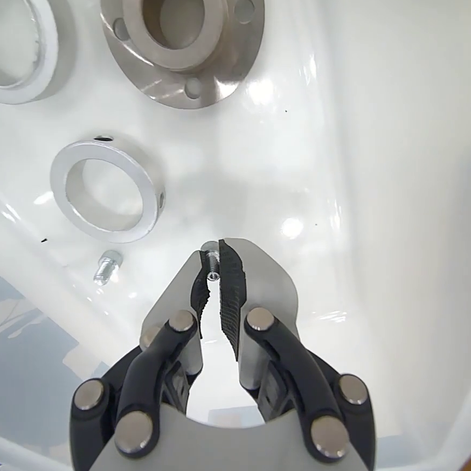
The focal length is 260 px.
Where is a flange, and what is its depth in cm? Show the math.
Position in the image: (222, 62)
Opposite edges: (108, 45), (260, 45)
Apparent span = 260 - 108 = 152 px
Physical span ≈ 5.4 cm
Distance = focal length * physical span / apparent span = 260 * 5.4 / 152 = 9.2 cm
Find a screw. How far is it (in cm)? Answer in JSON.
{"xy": [211, 263], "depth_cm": 12.3}
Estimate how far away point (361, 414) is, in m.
0.065
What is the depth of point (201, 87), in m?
0.097
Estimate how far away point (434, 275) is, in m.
0.161
